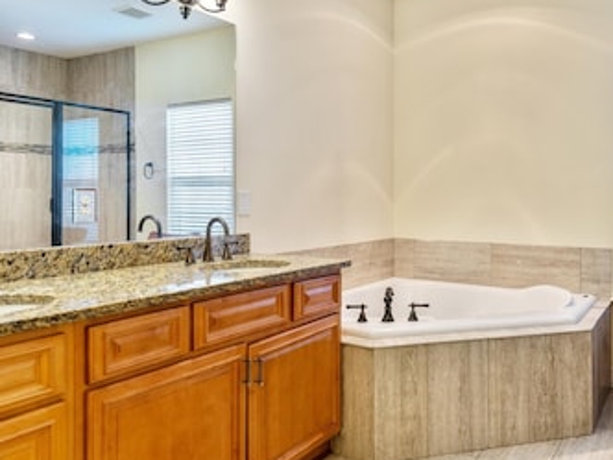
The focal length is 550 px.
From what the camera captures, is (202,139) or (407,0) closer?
(202,139)

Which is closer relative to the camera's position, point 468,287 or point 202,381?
point 202,381

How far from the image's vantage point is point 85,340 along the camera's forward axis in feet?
5.26

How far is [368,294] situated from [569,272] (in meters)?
1.27

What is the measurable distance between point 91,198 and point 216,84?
2.62 feet

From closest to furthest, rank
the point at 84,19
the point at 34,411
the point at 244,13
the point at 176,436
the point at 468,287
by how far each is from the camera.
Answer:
1. the point at 34,411
2. the point at 176,436
3. the point at 84,19
4. the point at 244,13
5. the point at 468,287

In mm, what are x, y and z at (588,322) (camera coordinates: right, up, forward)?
(1419, -467, 2590)

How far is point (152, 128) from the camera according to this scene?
2.51 meters

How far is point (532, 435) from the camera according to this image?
99.4 inches

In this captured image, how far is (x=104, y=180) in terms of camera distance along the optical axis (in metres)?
2.36

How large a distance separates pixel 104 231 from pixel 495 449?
1.96m

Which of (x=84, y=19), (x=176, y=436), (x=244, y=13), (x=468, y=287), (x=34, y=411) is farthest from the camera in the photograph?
(x=468, y=287)

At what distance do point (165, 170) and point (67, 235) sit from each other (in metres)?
0.51

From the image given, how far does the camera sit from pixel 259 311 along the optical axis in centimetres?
210

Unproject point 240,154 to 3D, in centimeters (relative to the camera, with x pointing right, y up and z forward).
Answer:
(-31, 38, 279)

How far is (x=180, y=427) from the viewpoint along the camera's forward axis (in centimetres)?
184

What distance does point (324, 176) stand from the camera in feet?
10.9

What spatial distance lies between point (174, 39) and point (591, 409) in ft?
8.58

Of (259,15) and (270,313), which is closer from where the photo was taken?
(270,313)

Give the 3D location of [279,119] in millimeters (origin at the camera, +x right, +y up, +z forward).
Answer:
(-128, 605, 3001)

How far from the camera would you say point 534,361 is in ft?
8.23

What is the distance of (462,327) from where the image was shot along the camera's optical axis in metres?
2.49

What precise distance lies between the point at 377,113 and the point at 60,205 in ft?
7.16
